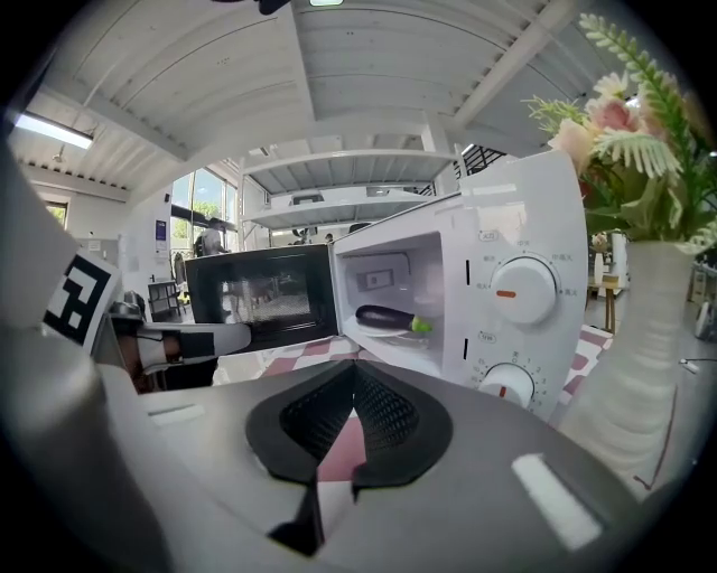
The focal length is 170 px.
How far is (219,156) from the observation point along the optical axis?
157.6cm

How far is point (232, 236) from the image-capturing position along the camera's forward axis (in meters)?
4.700

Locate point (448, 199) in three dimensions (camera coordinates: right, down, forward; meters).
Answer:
(0.090, -0.076, 0.142)

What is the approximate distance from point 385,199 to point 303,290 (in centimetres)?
109.5

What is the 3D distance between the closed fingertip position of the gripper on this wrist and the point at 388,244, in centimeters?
19.7

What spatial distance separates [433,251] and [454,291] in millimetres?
337

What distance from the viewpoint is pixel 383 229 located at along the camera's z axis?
0.236 m

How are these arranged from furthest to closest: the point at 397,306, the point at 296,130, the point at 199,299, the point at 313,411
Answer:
the point at 296,130, the point at 397,306, the point at 199,299, the point at 313,411

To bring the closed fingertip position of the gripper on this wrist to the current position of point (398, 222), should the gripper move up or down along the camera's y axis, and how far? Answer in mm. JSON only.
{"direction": "up", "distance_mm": 126}

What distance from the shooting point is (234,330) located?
0.132 m

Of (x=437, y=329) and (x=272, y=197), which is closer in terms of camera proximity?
(x=437, y=329)

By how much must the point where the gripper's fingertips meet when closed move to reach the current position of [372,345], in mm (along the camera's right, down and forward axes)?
(40, 75, 206)

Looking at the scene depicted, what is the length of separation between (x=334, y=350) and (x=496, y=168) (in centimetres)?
40.5

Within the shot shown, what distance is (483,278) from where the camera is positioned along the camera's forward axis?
102mm

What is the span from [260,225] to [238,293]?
134.3 centimetres

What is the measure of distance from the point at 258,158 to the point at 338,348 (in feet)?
19.875

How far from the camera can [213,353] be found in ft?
0.357

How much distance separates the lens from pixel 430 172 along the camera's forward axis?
4.909 ft

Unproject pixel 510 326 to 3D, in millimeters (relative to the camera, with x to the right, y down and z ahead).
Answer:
(100, 31, 85)

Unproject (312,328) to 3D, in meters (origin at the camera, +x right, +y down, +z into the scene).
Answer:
(-0.107, 0.121, 0.399)

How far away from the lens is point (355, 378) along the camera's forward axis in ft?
0.317

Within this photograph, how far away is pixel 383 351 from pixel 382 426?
8.84 inches

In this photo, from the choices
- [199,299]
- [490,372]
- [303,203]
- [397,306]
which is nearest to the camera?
[490,372]

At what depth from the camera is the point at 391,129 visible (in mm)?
1652

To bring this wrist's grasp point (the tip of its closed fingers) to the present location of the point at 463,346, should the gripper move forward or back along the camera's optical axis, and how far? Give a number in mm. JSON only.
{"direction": "forward", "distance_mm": 43}

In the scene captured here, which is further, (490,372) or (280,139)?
(280,139)

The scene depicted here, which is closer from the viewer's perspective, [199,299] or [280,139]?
[199,299]
